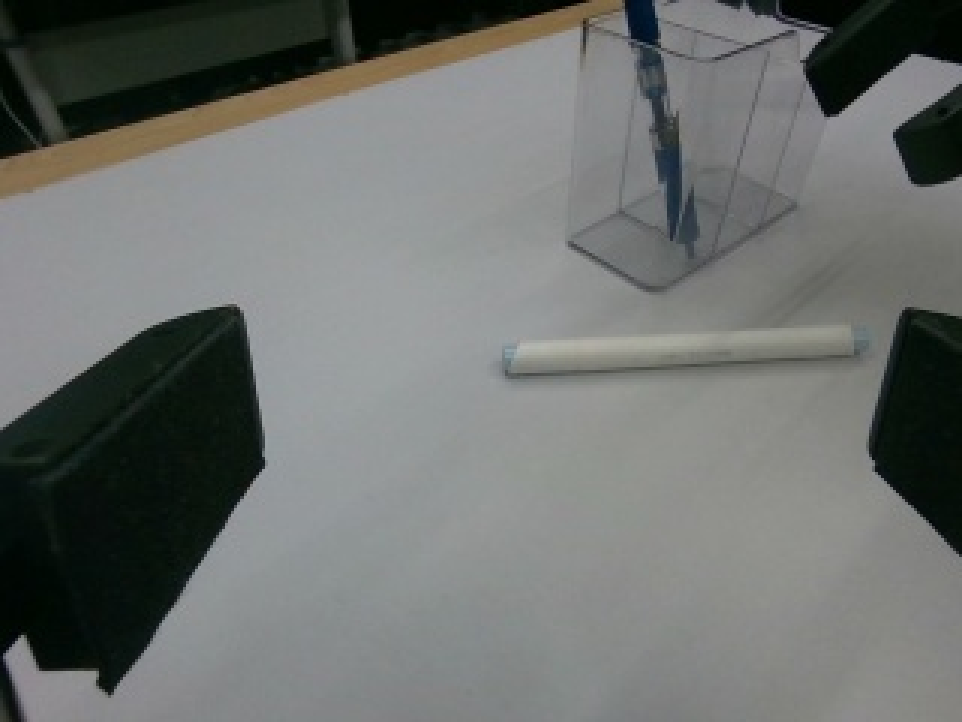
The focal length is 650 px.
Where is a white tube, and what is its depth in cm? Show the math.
Location: (819, 341)
Opposite edges: (503, 359), (866, 340)
Size in pixels = √((866 - 503)² + (359 - 340)²) = 363 px
Physical size ≈ 14.5 cm
Distance from the camera = focal length · physical size / size in pixels = 650 · 14.5 / 363 = 26.0 cm
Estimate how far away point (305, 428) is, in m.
0.232
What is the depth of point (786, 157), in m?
0.305
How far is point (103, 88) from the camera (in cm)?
152.5
